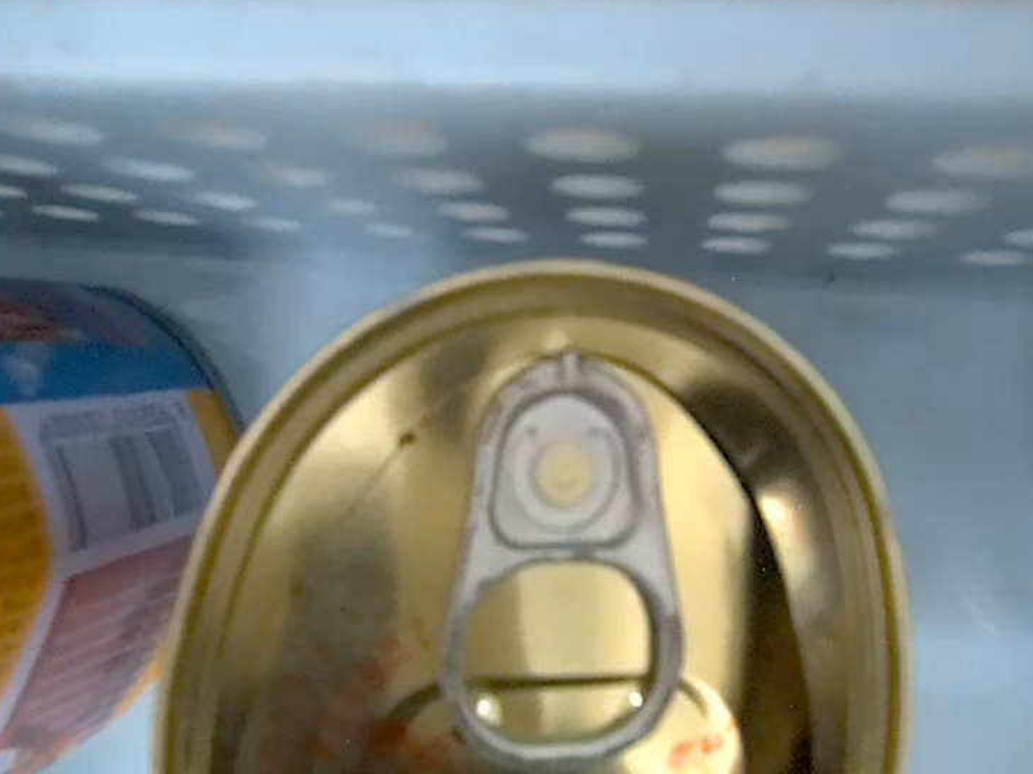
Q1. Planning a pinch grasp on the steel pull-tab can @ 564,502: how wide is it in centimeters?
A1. 1.7

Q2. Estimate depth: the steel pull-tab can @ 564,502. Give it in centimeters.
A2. 7.9

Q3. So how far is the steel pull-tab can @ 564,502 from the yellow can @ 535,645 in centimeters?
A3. 1.1

